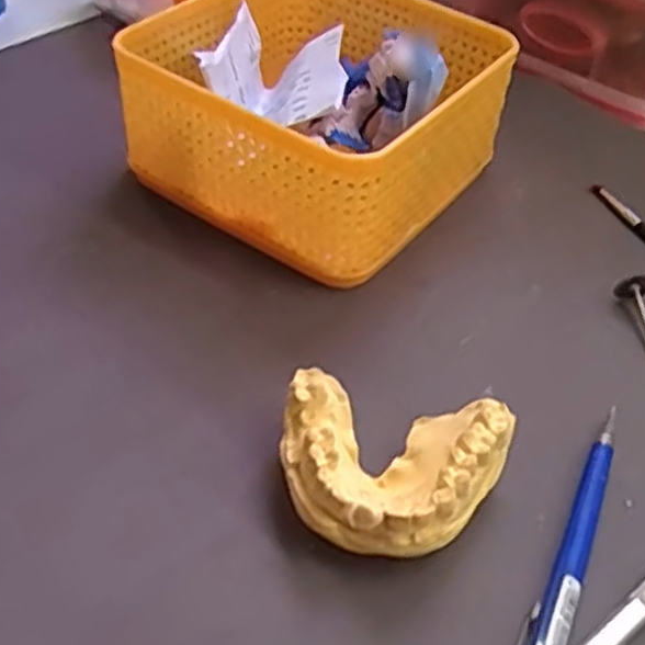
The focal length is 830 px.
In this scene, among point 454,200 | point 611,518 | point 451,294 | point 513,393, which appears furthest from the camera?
point 454,200

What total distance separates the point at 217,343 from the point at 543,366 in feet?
0.396

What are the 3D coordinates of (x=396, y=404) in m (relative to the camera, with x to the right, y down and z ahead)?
(0.026, 0.028, 0.285)

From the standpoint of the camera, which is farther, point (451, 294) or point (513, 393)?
point (451, 294)

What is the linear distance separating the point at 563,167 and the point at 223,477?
0.236 meters

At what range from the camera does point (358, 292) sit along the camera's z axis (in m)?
0.333

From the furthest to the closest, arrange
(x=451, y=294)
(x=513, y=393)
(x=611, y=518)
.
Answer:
(x=451, y=294) → (x=513, y=393) → (x=611, y=518)

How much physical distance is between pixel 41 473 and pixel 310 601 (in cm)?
9.4

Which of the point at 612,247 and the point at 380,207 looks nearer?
the point at 380,207

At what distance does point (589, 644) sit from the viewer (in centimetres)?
22.7

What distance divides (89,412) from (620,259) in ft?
0.745

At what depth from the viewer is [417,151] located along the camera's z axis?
1.014 feet

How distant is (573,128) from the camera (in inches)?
16.54

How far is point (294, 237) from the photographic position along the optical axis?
323 millimetres

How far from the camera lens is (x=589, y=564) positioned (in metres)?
0.244

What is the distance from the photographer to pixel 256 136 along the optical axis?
1.000 ft

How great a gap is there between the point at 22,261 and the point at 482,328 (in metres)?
0.181

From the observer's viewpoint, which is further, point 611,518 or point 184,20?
point 184,20

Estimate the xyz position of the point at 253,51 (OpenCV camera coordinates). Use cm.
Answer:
(-3.1, -12.4, 37.4)

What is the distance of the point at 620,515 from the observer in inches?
10.27

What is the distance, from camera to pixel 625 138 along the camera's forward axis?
42.3 cm

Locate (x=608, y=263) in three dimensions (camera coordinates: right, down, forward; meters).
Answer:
(0.123, -0.025, 0.351)

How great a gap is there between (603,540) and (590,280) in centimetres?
12.7
